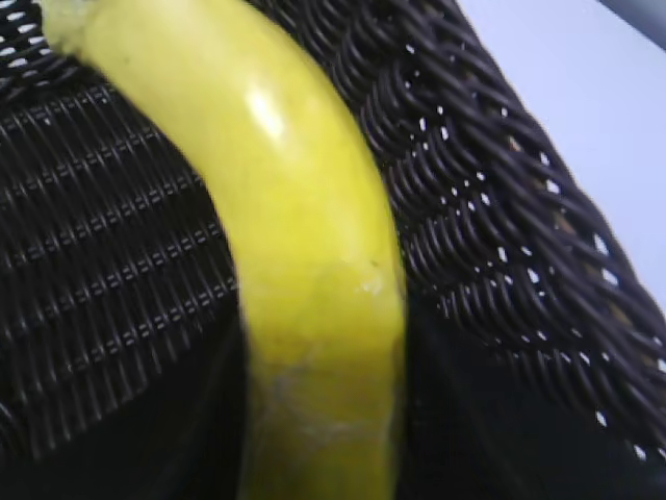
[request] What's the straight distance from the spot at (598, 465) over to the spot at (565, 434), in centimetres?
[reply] 0.8
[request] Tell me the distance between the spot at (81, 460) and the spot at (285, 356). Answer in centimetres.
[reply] 3.5
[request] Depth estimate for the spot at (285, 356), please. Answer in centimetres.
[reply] 8.9
